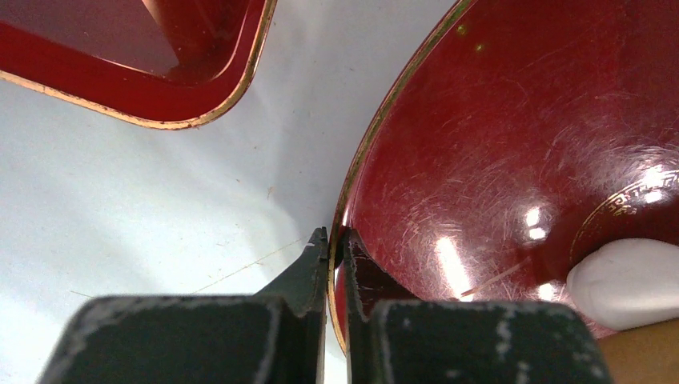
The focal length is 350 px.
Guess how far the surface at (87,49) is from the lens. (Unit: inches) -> Its depth is about 4 inches.
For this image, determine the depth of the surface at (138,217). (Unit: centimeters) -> Approximately 15 centimeters.
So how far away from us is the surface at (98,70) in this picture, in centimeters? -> 11 centimeters.
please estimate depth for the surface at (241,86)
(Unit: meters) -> The depth is 0.10 meters.
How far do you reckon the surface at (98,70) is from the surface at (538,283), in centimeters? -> 20 centimeters or so.
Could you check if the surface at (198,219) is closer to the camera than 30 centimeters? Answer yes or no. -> Yes
